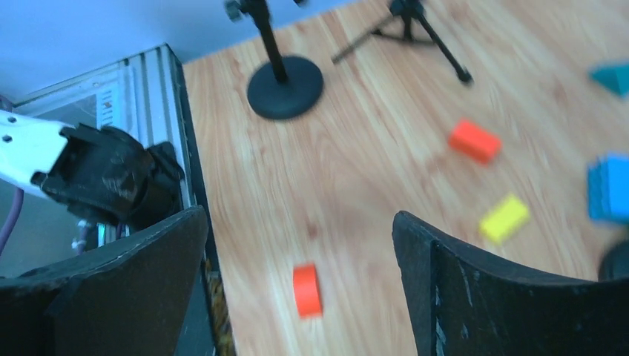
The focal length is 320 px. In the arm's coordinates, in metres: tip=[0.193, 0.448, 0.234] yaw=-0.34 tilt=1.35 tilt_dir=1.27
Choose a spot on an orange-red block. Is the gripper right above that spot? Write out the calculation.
Orange-red block: at (475, 141)
Going straight down, the gripper lands at: (338, 283)
Offset right in the image ≈ 0.162 m
Offset up in the image ≈ 0.145 m
Image right, in the arm's axes = (cos(yaw), sin(yaw)) = (cos(-0.34), sin(-0.34)) = (0.943, -0.333)
Image up, in the arm's axes = (-sin(yaw), cos(yaw)) = (0.333, 0.943)
Move = offset right × image right + offset up × image up = 0.162 × (0.943, -0.333) + 0.145 × (0.333, 0.943) = (0.201, 0.083) m
New position = tip + move = (0.193, 0.448) + (0.201, 0.083) = (0.394, 0.531) m
Length of the move = √(0.201² + 0.083²) = 0.217 m
Lined up (within 0.02 m)? 0.217 ≥ 0.02, so no
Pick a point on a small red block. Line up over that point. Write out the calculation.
Small red block: at (307, 289)
Going straight down, the gripper lands at: (338, 283)
Offset right in the image ≈ -0.032 m
Offset up in the image ≈ -0.007 m
Image right, in the arm's axes = (cos(yaw), sin(yaw)) = (cos(-0.34), sin(-0.34)) = (0.943, -0.333)
Image up, in the arm's axes = (-sin(yaw), cos(yaw)) = (0.333, 0.943)
Move = offset right × image right + offset up × image up = -0.032 × (0.943, -0.333) + (-0.007) × (0.333, 0.943) = (-0.033, 0.004) m
New position = tip + move = (0.193, 0.448) + (-0.033, 0.004) = (0.160, 0.452) m
Length of the move = √((-0.033)² + 0.004²) = 0.033 m
Lined up before the move (within 0.02 m)? 0.033 ≥ 0.02, so no
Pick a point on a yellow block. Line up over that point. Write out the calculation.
Yellow block: at (504, 218)
Going straight down, the gripper lands at: (338, 283)
Offset right in the image ≈ 0.176 m
Offset up in the image ≈ 0.059 m
Image right, in the arm's axes = (cos(yaw), sin(yaw)) = (cos(-0.34), sin(-0.34)) = (0.943, -0.333)
Image up, in the arm's axes = (-sin(yaw), cos(yaw)) = (0.333, 0.943)
Move = offset right × image right + offset up × image up = 0.176 × (0.943, -0.333) + 0.059 × (0.333, 0.943) = (0.186, -0.003) m
New position = tip + move = (0.193, 0.448) + (0.186, -0.003) = (0.379, 0.445) m
Length of the move = √(0.186² + (-0.003)²) = 0.186 m
Lined up before the move (within 0.02 m)? 0.186 ≥ 0.02, so no
